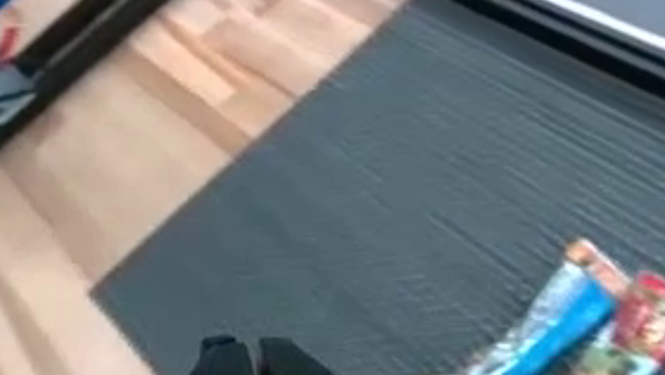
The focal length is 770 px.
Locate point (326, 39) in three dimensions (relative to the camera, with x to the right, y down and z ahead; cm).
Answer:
(-0.8, -12.0, 64.9)

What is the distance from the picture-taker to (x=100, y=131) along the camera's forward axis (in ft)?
2.164

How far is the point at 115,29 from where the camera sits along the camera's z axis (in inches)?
28.31

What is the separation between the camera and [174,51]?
27.37 inches

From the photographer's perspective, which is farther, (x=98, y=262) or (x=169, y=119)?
(x=169, y=119)

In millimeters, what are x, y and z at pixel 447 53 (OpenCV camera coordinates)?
(82, -98, 606)

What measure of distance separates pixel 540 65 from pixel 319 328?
0.795 feet

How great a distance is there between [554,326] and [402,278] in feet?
0.329

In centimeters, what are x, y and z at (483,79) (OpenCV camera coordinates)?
(10.3, -7.6, 58.4)

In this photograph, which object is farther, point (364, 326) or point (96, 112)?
point (96, 112)

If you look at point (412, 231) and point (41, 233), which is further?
point (41, 233)

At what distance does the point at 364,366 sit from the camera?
479 mm

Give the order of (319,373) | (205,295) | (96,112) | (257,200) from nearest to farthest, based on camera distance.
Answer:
1. (319,373)
2. (205,295)
3. (257,200)
4. (96,112)

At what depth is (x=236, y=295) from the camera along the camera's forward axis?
1.740 feet

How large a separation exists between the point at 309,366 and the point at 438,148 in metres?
0.476

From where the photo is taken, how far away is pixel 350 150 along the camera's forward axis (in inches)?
22.78

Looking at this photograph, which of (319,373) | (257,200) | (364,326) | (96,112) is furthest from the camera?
(96,112)

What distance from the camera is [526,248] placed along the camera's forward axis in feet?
1.641

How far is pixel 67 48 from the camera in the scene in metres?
0.721

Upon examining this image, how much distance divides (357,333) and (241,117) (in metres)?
0.219

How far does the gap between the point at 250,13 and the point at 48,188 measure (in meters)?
0.236

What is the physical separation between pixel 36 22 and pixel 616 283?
0.591 metres

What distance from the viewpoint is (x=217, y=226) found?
0.569 meters
